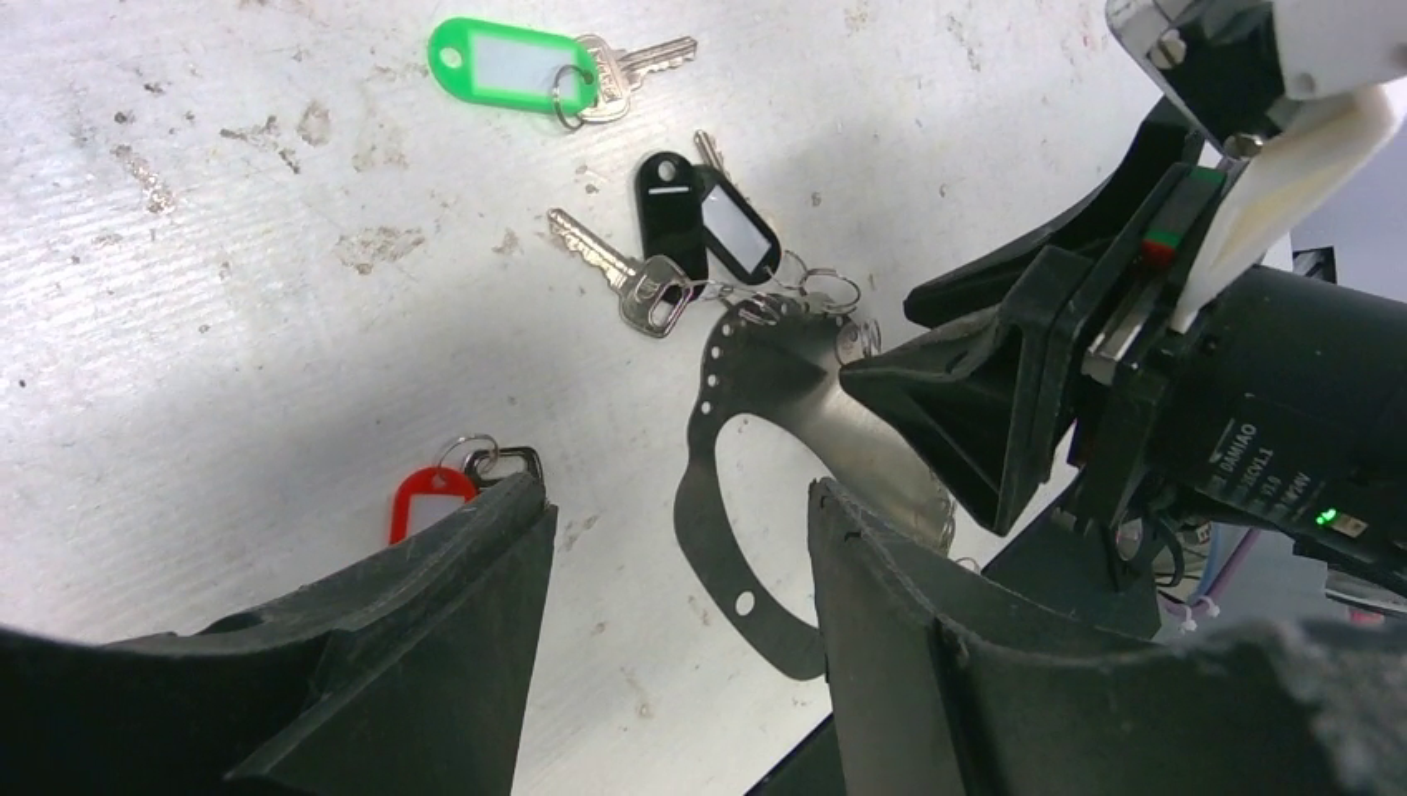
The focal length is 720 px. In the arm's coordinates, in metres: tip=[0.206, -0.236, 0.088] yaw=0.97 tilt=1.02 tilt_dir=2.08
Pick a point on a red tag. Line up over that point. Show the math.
Red tag: pixel (437, 480)
Going straight down, the gripper lands at: (529, 457)
Gap right in the image ≈ -0.027 m
Gap up in the image ≈ -0.005 m
Image right, in the arm's axes = (cos(yaw), sin(yaw)) = (cos(0.97), sin(0.97)) = (0.565, 0.825)
Image up, in the arm's axes = (-sin(yaw), cos(yaw)) = (-0.825, 0.565)
Move = gap right × image right + gap up × image up = -0.027 × (0.565, 0.825) + (-0.005) × (-0.825, 0.565) = (-0.011, -0.025) m
Target = tip + move = (0.206, -0.236) + (-0.011, -0.025) = (0.195, -0.261) m
Distance to move = √((-0.011)² + (-0.025)²) = 0.027 m
Lined up before moving (within 0.02 m)? 0.027 ≥ 0.02, so no
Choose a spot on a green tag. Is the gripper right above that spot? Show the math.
Green tag: pixel (495, 62)
Going straight down, the gripper lands at: (529, 457)
Gap right in the image ≈ -0.012 m
Gap up in the image ≈ 0.112 m
Image right, in the arm's axes = (cos(yaw), sin(yaw)) = (cos(0.97), sin(0.97)) = (0.565, 0.825)
Image up, in the arm's axes = (-sin(yaw), cos(yaw)) = (-0.825, 0.565)
Move = gap right × image right + gap up × image up = -0.012 × (0.565, 0.825) + 0.112 × (-0.825, 0.565) = (-0.099, 0.053) m
Target = tip + move = (0.206, -0.236) + (-0.099, 0.053) = (0.107, -0.183) m
Distance to move = √((-0.099)² + 0.053²) = 0.112 m
Lined up (within 0.02 m)? 0.112 ≥ 0.02, so no
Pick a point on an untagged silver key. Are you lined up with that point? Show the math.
Untagged silver key: pixel (642, 281)
Going straight down, the gripper lands at: (529, 457)
Gap right in the image ≈ 0.037 m
Gap up in the image ≈ 0.056 m
Image right, in the arm's axes = (cos(yaw), sin(yaw)) = (cos(0.97), sin(0.97)) = (0.565, 0.825)
Image up, in the arm's axes = (-sin(yaw), cos(yaw)) = (-0.825, 0.565)
Move = gap right × image right + gap up × image up = 0.037 × (0.565, 0.825) + 0.056 × (-0.825, 0.565) = (-0.025, 0.062) m
Target = tip + move = (0.206, -0.236) + (-0.025, 0.062) = (0.181, -0.174) m
Distance to move = √((-0.025)² + 0.062²) = 0.067 m
Lined up (within 0.02 m)? 0.067 ≥ 0.02, so no
